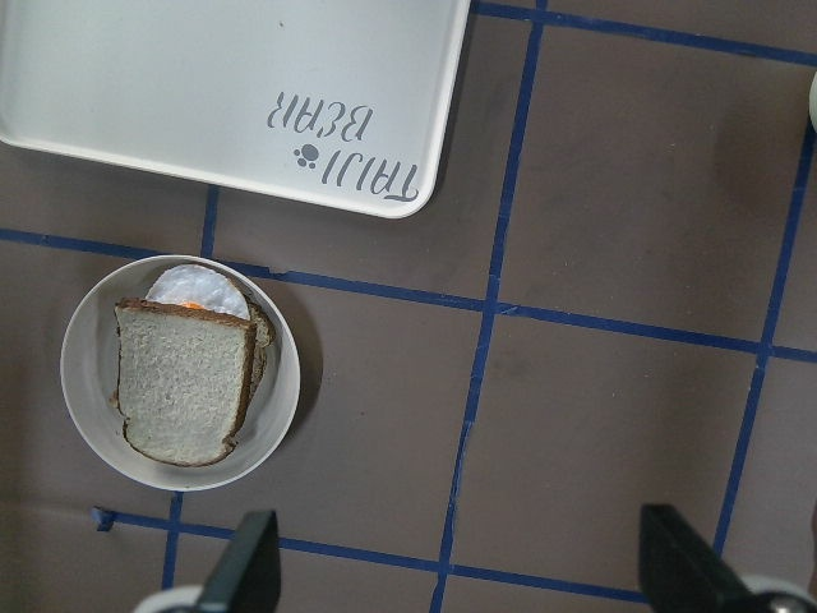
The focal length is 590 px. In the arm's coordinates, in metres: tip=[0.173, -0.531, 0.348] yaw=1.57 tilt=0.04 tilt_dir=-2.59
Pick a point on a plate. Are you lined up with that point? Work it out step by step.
Plate: at (89, 360)
Spot straight below the gripper: (436, 351)
Error right in the image ~ -0.296 m
Error up in the image ~ -0.001 m
Image right, in the arm's axes = (cos(yaw), sin(yaw)) = (cos(1.57), sin(1.57)) = (0.001, 1.000)
Image up, in the arm's axes = (-sin(yaw), cos(yaw)) = (-1.000, 0.001)
Move = error right * image right + error up * image up = -0.296 * (0.001, 1.000) + (-0.001) * (-1.000, 0.001) = (0.001, -0.296) m
Goal = tip + move = (0.173, -0.531) + (0.001, -0.296) = (0.174, -0.827) m
Length of the move = sqrt(0.001**2 + (-0.296)**2) = 0.296 m
Lined up (within 0.02 m)? 0.296 >= 0.02, so no
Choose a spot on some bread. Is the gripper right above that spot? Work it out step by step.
Bread: at (185, 358)
Spot straight below the gripper: (436, 351)
Error right in the image ~ -0.199 m
Error up in the image ~ 0.005 m
Image right, in the arm's axes = (cos(yaw), sin(yaw)) = (cos(1.57), sin(1.57)) = (0.001, 1.000)
Image up, in the arm's axes = (-sin(yaw), cos(yaw)) = (-1.000, 0.001)
Move = error right * image right + error up * image up = -0.199 * (0.001, 1.000) + 0.005 * (-1.000, 0.001) = (-0.005, -0.199) m
Goal = tip + move = (0.173, -0.531) + (-0.005, -0.199) = (0.168, -0.730) m
Length of the move = sqrt((-0.005)**2 + (-0.199)**2) = 0.199 m
Lined up (within 0.02 m)? 0.199 >= 0.02, so no
